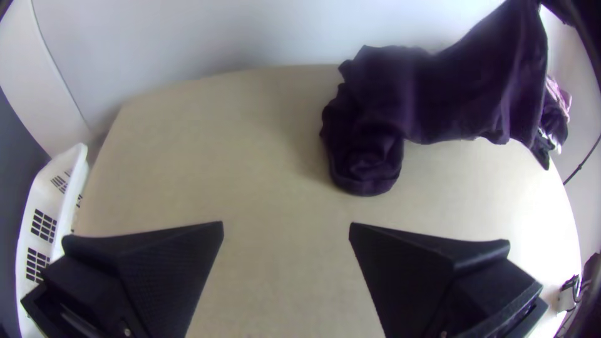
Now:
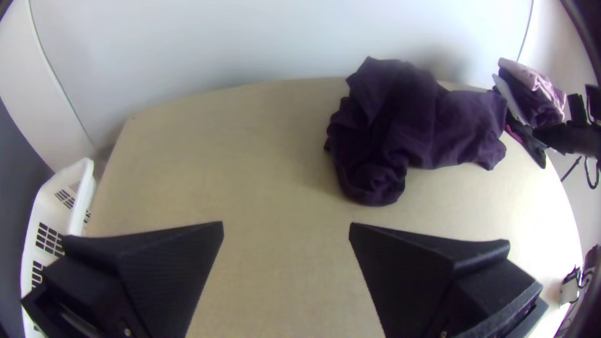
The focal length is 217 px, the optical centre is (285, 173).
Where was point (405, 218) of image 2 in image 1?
[400, 212]
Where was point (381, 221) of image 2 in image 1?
[374, 214]
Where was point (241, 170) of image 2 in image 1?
[230, 157]
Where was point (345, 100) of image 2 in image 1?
[342, 86]
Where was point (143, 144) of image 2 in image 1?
[136, 132]
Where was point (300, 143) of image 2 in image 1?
[292, 130]
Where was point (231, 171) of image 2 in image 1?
[220, 158]
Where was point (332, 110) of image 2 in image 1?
[329, 97]
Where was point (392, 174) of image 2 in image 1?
[385, 162]
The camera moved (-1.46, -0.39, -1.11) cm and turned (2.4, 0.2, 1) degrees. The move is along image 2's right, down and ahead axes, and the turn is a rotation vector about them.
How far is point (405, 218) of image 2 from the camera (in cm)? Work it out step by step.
Match in image 1: (400, 212)
Lens distortion: too large to triangulate
Depth by eye ≈ 24.5 cm
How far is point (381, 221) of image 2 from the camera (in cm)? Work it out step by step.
Match in image 1: (374, 214)
Lens distortion: too large to triangulate
Depth by eye ≈ 24.7 cm
